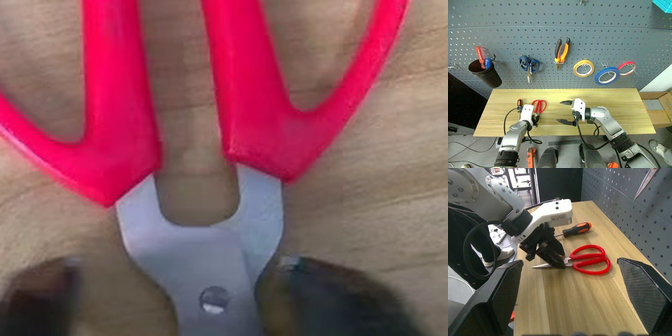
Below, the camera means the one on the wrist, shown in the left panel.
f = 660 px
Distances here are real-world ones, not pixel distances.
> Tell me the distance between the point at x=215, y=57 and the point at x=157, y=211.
approx. 1.1 inches
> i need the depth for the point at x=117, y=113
approx. 4.1 inches
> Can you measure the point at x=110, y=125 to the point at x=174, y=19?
approx. 0.9 inches
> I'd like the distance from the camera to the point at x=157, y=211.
approx. 4.1 inches
